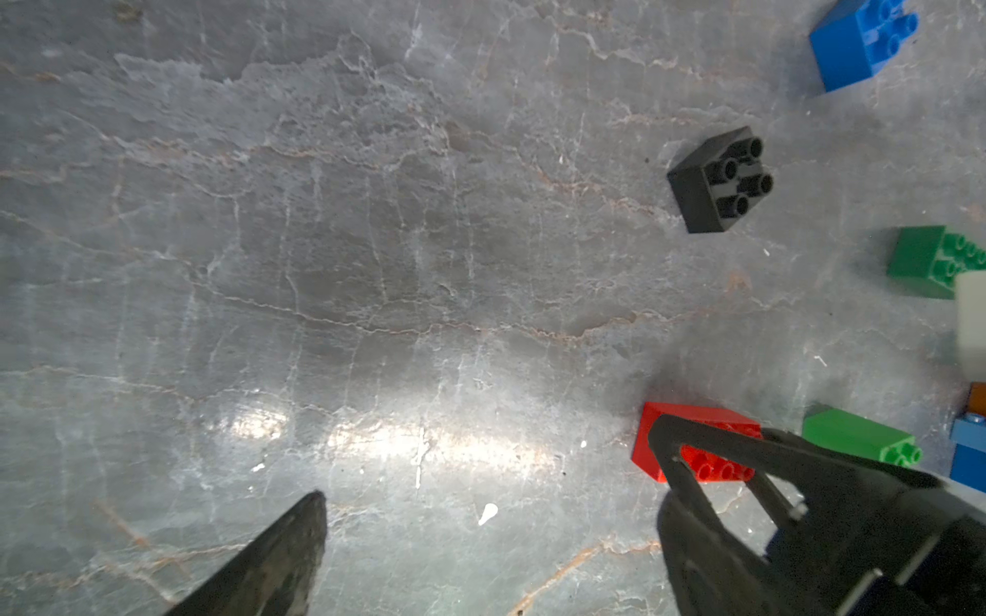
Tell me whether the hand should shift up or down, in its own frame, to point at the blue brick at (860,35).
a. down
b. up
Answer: b
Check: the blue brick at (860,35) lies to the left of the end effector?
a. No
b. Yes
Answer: a
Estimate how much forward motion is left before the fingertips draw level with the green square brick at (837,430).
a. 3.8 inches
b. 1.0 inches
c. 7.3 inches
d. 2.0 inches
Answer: a
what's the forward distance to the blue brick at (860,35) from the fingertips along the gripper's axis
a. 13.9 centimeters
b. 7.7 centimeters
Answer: a
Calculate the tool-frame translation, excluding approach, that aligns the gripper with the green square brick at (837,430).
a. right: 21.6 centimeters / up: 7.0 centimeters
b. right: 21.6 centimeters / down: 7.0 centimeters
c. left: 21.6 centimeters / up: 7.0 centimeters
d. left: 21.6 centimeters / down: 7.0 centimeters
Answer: b
